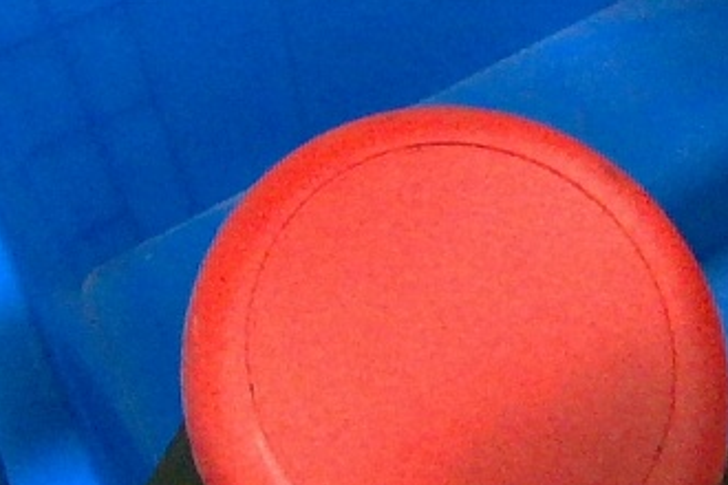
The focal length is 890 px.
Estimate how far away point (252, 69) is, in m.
0.392
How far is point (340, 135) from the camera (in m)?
0.068
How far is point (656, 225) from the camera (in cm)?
6.5
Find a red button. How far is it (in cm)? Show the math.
Pixel: (455, 353)
Endpoints: (184, 365), (726, 365)
Size in the image = 726 - 184 = 542 px
Real size ~ 3.8 cm
Depth = focal length * real size / size in the image = 890 * 3.8 / 542 = 6.2 cm
